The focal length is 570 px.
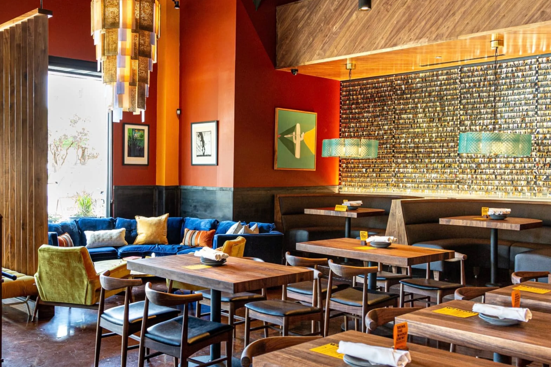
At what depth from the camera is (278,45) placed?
29.6 feet

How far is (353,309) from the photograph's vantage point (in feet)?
13.8

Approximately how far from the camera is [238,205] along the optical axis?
853cm

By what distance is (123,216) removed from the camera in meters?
8.89

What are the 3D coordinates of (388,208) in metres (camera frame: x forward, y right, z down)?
(9.15, 1.77, 0.40)

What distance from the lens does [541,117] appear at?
814 centimetres

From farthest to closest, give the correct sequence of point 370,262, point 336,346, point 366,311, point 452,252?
point 370,262 > point 452,252 > point 366,311 > point 336,346

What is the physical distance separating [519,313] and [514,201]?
610 centimetres

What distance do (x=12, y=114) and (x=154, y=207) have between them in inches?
148

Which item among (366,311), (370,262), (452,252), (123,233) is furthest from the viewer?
(123,233)

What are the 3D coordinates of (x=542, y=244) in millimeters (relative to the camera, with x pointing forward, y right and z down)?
(7569, 3416, 788)

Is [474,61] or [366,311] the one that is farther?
[474,61]

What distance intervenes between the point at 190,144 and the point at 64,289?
4.34 metres

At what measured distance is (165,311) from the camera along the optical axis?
3.88m

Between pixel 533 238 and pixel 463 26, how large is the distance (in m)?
2.93

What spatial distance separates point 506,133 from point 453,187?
1.89m

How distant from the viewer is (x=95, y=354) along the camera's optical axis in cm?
400

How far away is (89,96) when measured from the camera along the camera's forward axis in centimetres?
866

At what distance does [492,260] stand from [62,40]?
640cm

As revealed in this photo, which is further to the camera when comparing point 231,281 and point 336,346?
point 231,281

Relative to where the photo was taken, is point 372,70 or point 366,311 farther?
point 372,70

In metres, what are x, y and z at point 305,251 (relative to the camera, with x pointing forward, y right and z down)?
(5.92, 0.31, 0.71)

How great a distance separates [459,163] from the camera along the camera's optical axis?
29.1 feet
